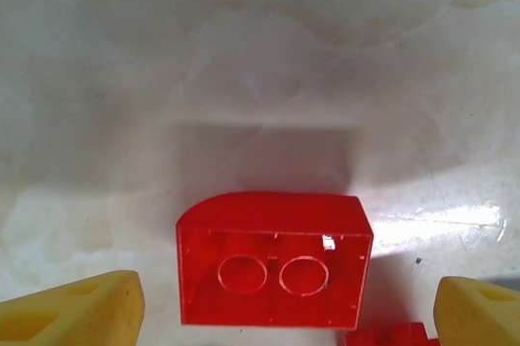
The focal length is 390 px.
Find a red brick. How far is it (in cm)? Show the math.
Pixel: (269, 257)
Edges: (177, 257), (368, 263)
Size in the image = √((368 − 177)² + (263 − 257)²) = 191 px
Actual size ≈ 4.7 cm
Distance from the camera = focal length × actual size ÷ size in the image = 390 × 4.7 ÷ 191 = 9.6 cm
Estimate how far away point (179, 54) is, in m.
0.10
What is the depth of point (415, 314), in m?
0.13
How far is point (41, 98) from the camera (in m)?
0.10
